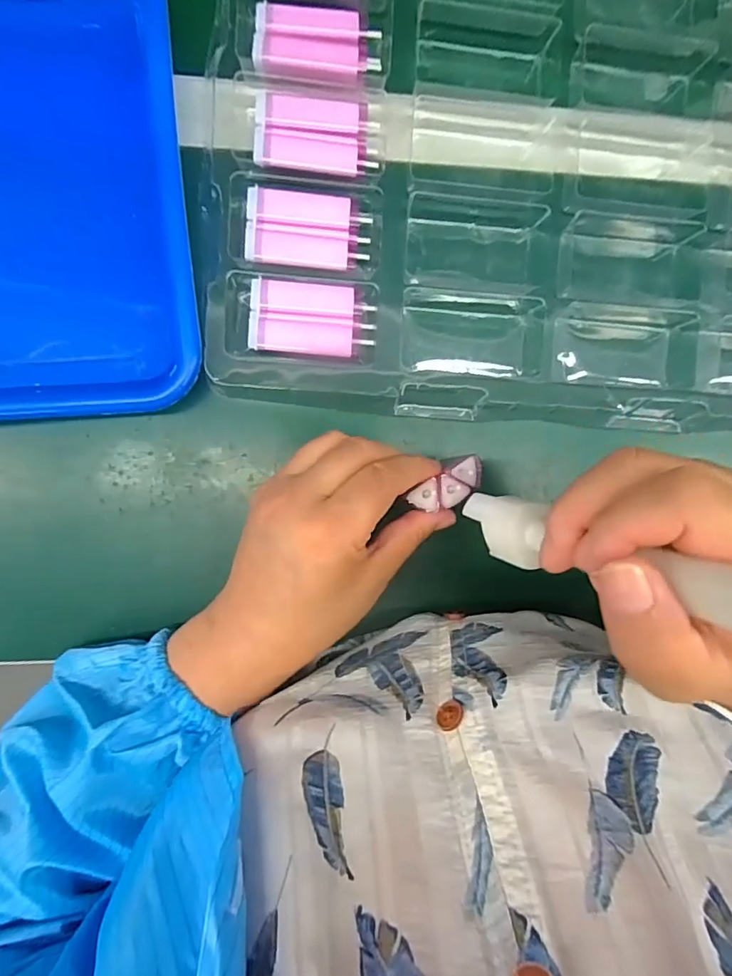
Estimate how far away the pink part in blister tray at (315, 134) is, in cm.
28.7
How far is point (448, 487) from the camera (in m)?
0.255
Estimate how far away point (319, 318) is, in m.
0.281
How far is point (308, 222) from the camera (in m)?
0.284
